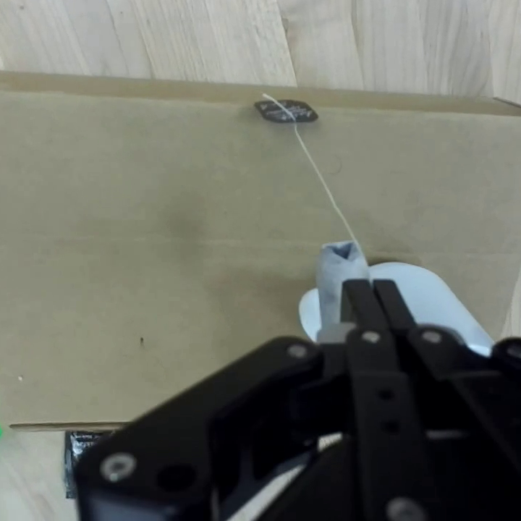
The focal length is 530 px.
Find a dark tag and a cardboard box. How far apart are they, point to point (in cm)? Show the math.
Dark tag: at (274, 114), depth: about 26.4 cm
Cardboard box: at (145, 219), depth: about 28.2 cm
Gap across the image: about 8.5 cm
Depth gap = 28.2 - 26.4 = 1.8 cm
Total distance = sqrt(gap across the image^2 + depth gap^2) = sqrt(8.5^2 + 1.8^2) = 8.7 cm
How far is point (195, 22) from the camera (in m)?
0.320
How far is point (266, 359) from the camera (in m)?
0.116
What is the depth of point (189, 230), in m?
0.286
